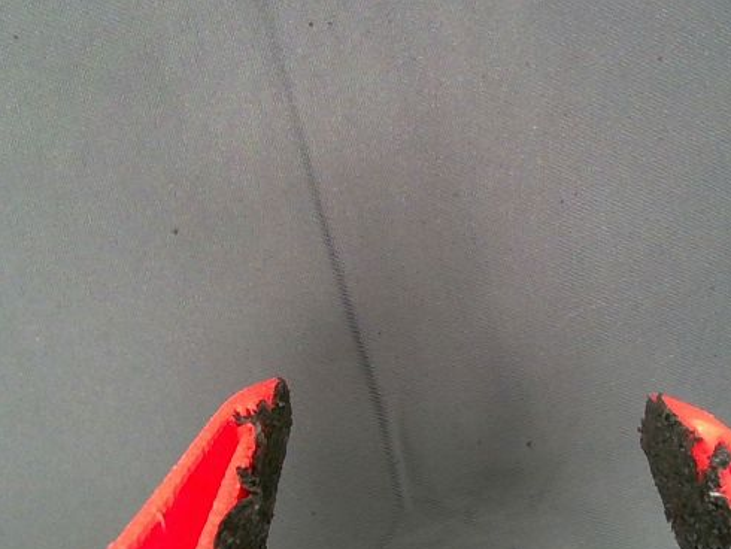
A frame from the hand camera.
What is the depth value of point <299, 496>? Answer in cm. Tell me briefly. Estimated at 18.9 centimetres.
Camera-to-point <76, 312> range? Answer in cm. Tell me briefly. About 17.8 centimetres from the camera.
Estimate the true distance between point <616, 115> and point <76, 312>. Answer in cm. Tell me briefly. Roughly 17.4 centimetres in a straight line.
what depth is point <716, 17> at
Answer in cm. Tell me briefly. The depth is 16.9 centimetres.
